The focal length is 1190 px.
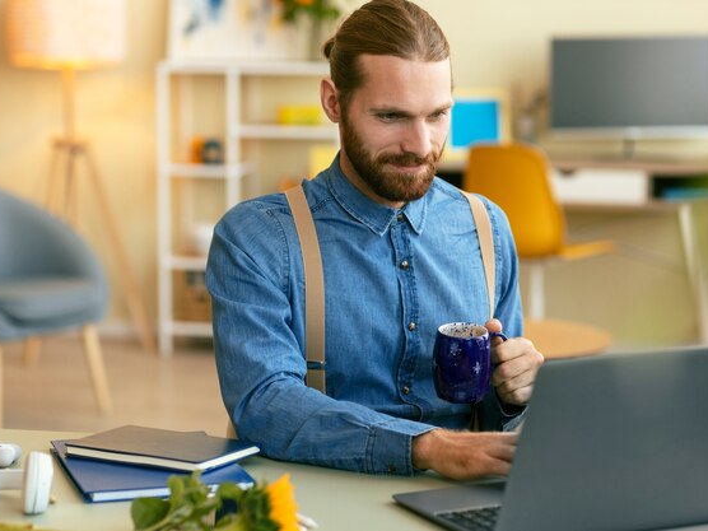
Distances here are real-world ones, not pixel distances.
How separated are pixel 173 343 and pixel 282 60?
1.36 m

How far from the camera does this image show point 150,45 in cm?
539

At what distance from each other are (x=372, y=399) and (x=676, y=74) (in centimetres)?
364

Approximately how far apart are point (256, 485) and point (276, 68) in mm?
4294

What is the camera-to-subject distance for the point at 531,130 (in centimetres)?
510

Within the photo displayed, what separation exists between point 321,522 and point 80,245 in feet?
10.6

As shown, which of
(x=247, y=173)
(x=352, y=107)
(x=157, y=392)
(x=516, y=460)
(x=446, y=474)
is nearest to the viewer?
(x=516, y=460)

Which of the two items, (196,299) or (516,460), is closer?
(516,460)

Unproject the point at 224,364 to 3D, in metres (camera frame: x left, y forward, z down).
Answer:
(0.16, 1.51, 0.13)

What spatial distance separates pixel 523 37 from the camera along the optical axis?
16.9ft

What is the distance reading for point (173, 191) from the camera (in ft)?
17.9

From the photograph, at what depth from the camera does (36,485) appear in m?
1.15

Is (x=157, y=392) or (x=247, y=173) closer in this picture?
(x=157, y=392)

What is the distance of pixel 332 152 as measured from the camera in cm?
516

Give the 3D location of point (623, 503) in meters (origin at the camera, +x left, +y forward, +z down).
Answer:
(-0.24, 1.08, 0.22)

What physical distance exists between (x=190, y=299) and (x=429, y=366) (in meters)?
3.69

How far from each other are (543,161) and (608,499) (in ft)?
10.9

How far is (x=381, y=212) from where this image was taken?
1680 mm

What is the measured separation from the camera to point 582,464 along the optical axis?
1.04m

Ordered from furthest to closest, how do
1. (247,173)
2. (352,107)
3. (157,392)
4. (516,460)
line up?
(247,173) > (157,392) > (352,107) > (516,460)

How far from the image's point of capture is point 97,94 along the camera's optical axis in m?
5.43

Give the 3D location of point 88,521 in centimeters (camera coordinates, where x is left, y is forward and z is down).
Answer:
(25, 114, 25)

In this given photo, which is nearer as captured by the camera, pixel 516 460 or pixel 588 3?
pixel 516 460
